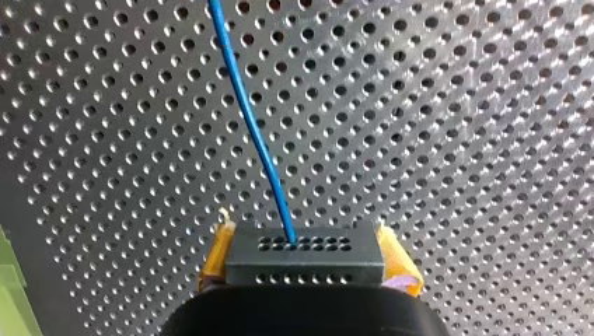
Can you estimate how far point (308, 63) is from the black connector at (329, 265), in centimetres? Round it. Approx. 21 centimetres.
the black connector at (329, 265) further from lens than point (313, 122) No.
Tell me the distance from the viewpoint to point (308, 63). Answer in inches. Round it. Approx. 12 inches.
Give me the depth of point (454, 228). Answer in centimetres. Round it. Approx. 36 centimetres.
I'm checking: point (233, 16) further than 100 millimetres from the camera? Yes.
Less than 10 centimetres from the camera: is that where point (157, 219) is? No.
